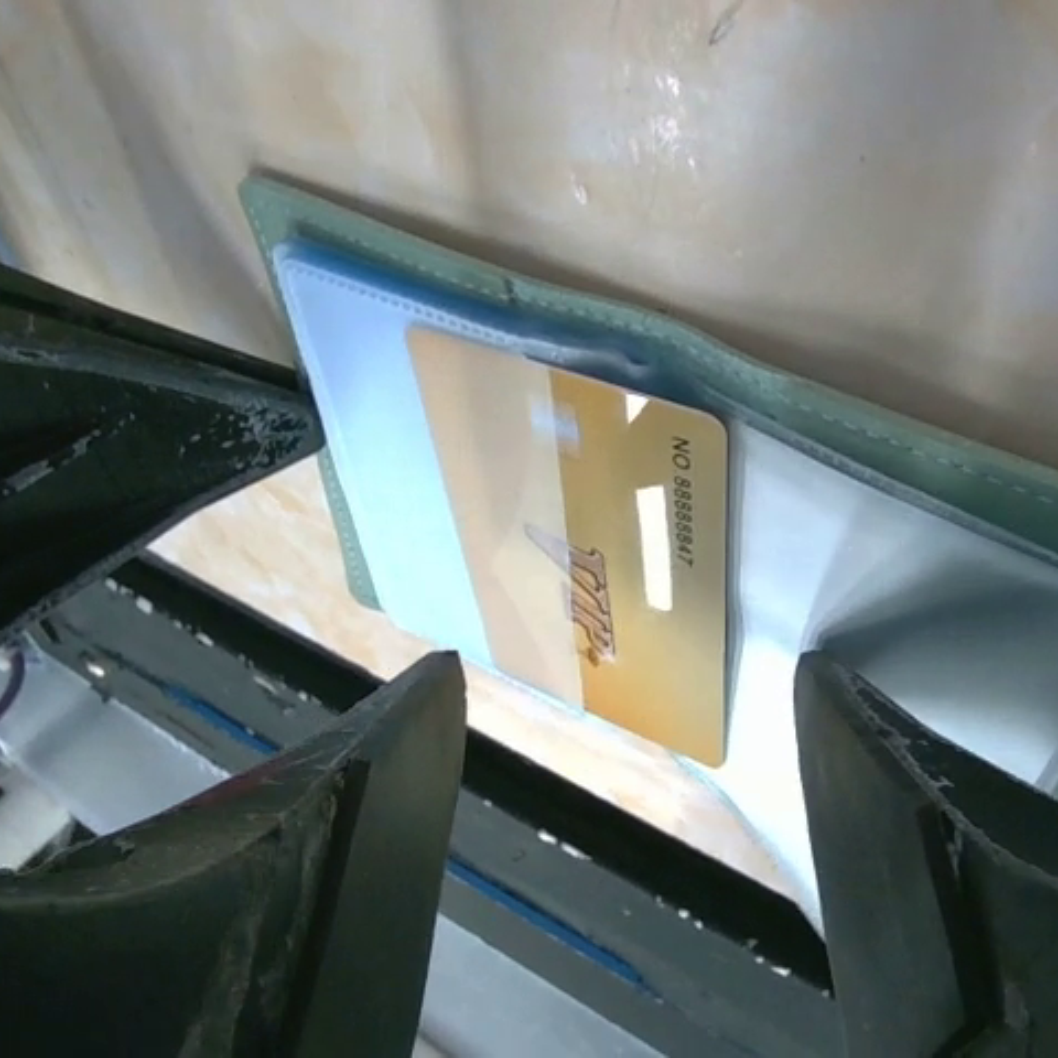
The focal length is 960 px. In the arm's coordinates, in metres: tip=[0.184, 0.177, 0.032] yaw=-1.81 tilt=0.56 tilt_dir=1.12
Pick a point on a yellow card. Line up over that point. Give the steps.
Yellow card: pixel (580, 461)
Where the gripper would land: (672, 614)
Offset right in the image ≈ -0.017 m
Offset up in the image ≈ 0.026 m
Image right, in the arm's axes = (cos(yaw), sin(yaw)) = (cos(-1.81), sin(-1.81)) = (-0.237, -0.972)
Image up, in the arm's axes = (-sin(yaw), cos(yaw)) = (0.972, -0.237)
Move = offset right × image right + offset up × image up = -0.017 × (-0.237, -0.972) + 0.026 × (0.972, -0.237) = (0.029, 0.010) m
Goal = tip + move = (0.184, 0.177) + (0.029, 0.010) = (0.213, 0.187) m
Length of the move = √(0.029² + 0.010²) = 0.031 m
Lined up to begin with (within 0.02 m)? 0.031 ≥ 0.02, so no
